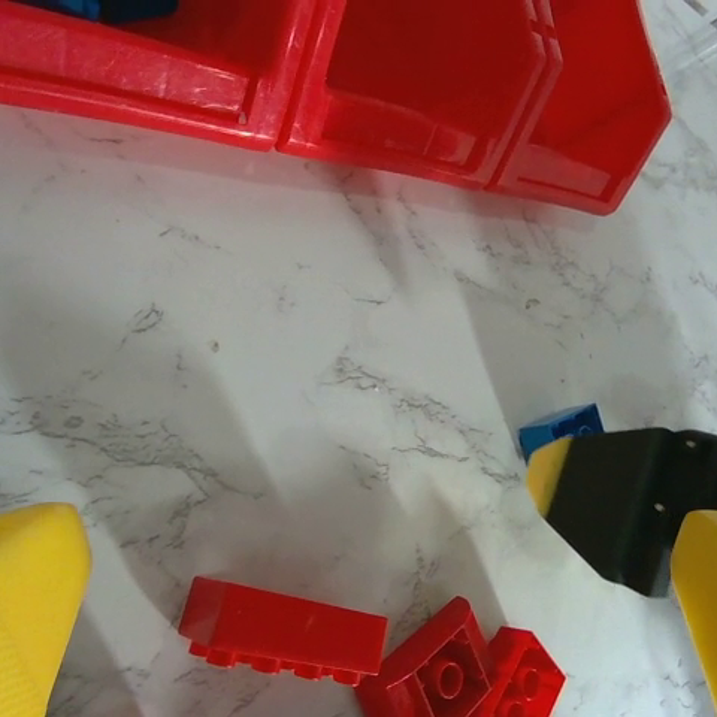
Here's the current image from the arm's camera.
Q1. Suppose we store range-from-camera for the red lego at <265, 631> and the blue lego at <577, 421>. Which gets the maximum of the two ranges, the blue lego at <577, 421> or the red lego at <265, 631>?
A1. the blue lego

Q2. If a robot that mixes up left and right were told to grab the one on the right in this view, which of the blue lego at <577, 421> or the red lego at <265, 631> would it grab?
A2. the red lego

Q3. Turn the photo upside down with a half-turn. Is the blue lego at <577, 421> then to the right or left of the red lego at <265, 631>?
A3. left

Q4. Dragging both straight at the camera, does the red lego at <265, 631> reach it before the blue lego at <577, 421>?
A4. yes

